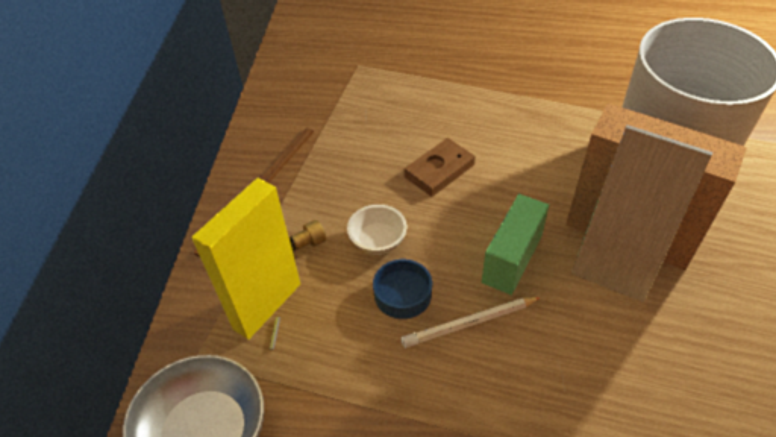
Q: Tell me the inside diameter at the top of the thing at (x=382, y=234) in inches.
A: 2.1 inches
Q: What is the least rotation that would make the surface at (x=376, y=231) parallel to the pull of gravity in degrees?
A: 88°
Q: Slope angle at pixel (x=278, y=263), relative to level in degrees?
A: 90°
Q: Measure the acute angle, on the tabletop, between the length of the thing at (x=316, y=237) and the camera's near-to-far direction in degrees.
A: 61°
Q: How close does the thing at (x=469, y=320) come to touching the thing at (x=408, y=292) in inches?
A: 0.8 inches
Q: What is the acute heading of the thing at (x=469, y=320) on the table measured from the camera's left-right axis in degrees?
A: 19°
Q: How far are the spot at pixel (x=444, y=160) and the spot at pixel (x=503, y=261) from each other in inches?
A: 6.9 inches
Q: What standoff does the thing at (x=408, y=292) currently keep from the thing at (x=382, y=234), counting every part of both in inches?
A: 0.6 inches
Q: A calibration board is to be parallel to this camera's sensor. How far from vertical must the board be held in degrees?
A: 49°
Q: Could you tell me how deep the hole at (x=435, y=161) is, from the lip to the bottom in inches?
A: 0.3 inches
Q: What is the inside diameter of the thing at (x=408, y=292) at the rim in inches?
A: 2.0 inches
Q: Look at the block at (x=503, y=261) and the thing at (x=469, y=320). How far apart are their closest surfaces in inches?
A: 0.4 inches
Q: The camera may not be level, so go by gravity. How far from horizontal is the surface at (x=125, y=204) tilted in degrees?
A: 90°
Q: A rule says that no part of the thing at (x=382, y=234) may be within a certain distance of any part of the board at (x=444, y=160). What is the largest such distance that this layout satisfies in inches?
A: 2.1 inches
